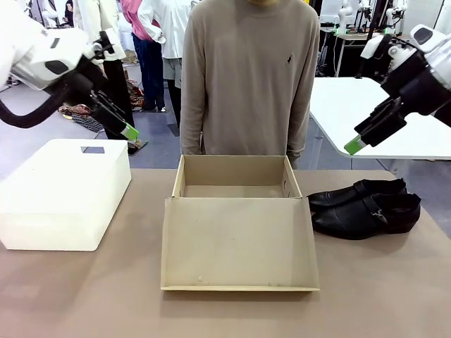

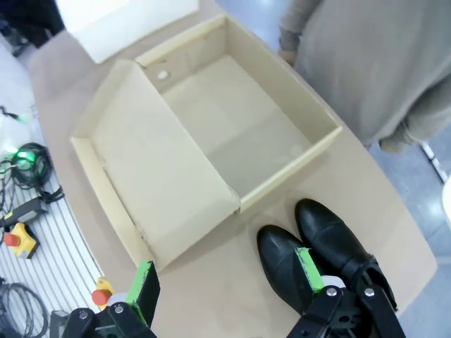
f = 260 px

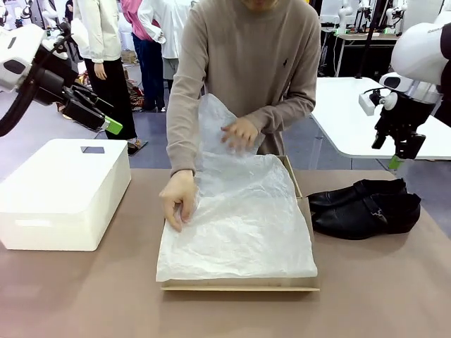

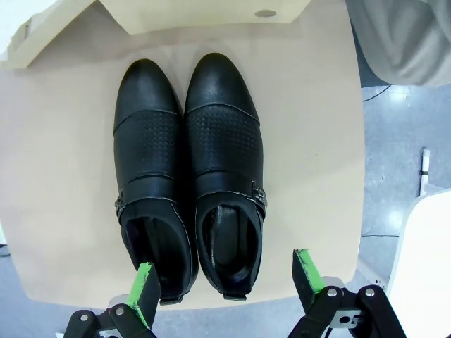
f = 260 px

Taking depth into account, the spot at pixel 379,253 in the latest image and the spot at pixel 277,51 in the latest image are 1338mm apart.
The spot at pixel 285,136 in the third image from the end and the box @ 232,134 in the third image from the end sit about 105mm from each other.
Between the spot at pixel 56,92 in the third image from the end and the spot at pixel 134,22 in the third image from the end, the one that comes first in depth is the spot at pixel 134,22 in the third image from the end.
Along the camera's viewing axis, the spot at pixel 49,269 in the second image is 520mm out.
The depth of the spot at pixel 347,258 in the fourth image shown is 326mm.
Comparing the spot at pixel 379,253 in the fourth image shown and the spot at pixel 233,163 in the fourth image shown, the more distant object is the spot at pixel 379,253 in the fourth image shown.
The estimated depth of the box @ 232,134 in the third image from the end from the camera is 501mm.
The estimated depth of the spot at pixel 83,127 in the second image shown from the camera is 474mm.
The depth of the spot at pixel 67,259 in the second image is 518mm.
